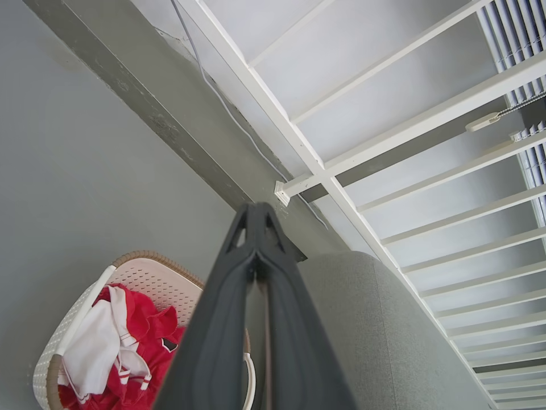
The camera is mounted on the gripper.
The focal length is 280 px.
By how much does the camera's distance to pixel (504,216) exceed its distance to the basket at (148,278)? Seen from the camera, pixel (504,216) lies further off than the basket at (148,278) by about 61.3 cm.
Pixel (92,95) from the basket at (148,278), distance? The segment joining pixel (92,95) and the basket at (148,278) has a length of 43.6 cm.
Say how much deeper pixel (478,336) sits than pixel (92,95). Pixel (478,336) sits deeper in the scene than pixel (92,95), by 73.2 cm.
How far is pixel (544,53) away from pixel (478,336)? The actual distance between pixel (544,53) and pixel (478,336) is close to 118.1 cm.
